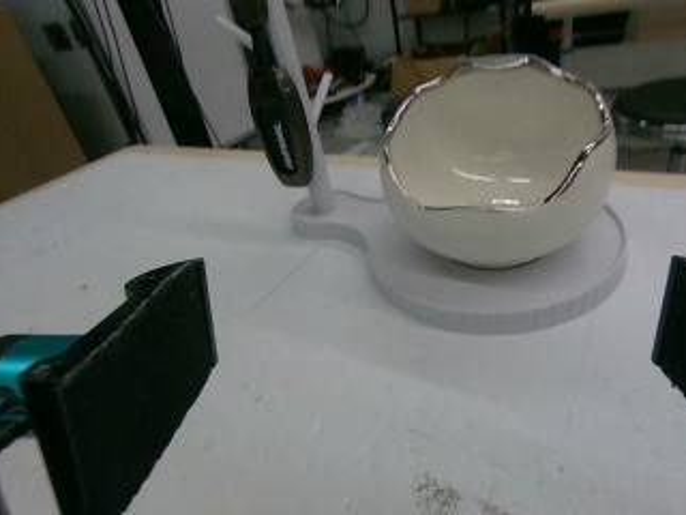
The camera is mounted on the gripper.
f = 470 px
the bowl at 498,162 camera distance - 0.313 m
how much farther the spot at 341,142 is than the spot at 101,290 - 2.135 m
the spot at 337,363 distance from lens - 0.259 m
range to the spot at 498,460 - 0.190 m
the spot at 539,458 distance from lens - 0.186 m
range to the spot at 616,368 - 0.213 m
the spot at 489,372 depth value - 0.230 m
